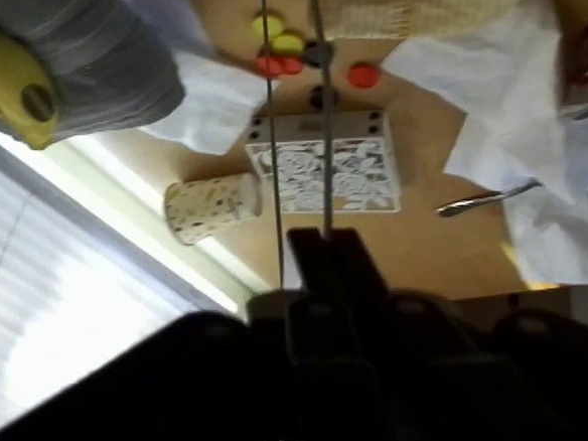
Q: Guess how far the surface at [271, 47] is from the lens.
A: 74.4 centimeters
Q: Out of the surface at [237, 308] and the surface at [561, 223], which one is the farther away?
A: the surface at [237, 308]
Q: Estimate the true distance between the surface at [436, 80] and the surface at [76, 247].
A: 49.7 centimeters
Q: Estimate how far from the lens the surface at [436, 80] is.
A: 75.2 centimeters
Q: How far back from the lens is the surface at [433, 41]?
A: 70.8 centimeters
